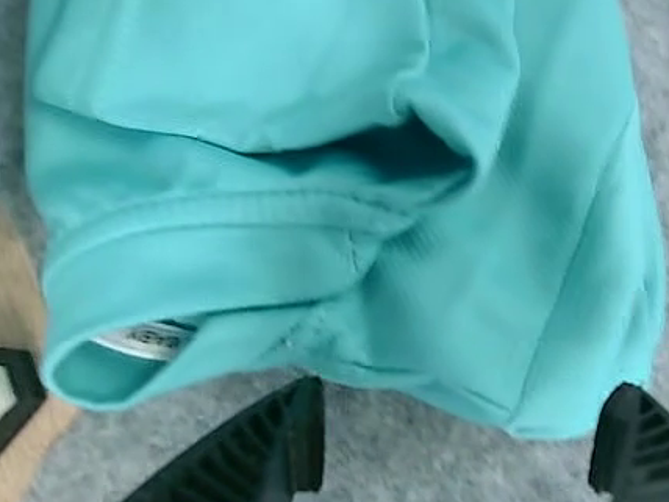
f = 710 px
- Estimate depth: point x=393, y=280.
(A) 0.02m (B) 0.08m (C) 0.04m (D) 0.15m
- D
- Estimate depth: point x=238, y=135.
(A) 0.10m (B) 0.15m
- B
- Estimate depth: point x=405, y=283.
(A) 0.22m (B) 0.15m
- B
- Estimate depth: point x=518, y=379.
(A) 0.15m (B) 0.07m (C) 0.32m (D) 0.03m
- A
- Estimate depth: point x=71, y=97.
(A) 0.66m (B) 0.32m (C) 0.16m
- C
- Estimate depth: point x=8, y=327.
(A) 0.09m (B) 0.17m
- B
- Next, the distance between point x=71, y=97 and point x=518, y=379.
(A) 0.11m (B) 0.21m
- A
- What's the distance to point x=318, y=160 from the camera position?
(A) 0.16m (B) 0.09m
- A
